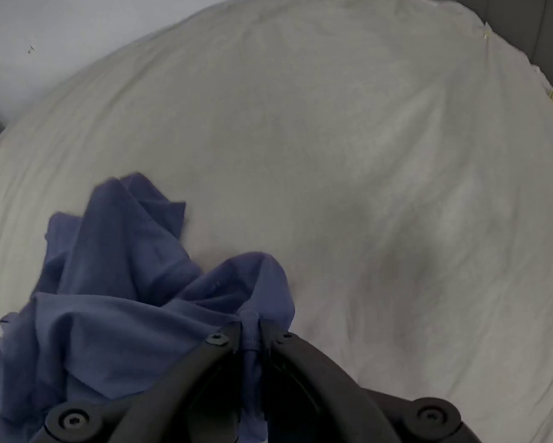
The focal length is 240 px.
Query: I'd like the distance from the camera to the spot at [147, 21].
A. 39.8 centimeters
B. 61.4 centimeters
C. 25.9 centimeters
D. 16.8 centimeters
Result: B.
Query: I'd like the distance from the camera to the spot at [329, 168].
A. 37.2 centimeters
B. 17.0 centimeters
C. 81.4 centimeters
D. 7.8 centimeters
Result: B.
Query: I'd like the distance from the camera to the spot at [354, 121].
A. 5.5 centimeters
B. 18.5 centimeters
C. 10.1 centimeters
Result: B.
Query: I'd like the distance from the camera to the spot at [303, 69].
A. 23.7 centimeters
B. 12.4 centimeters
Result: A.
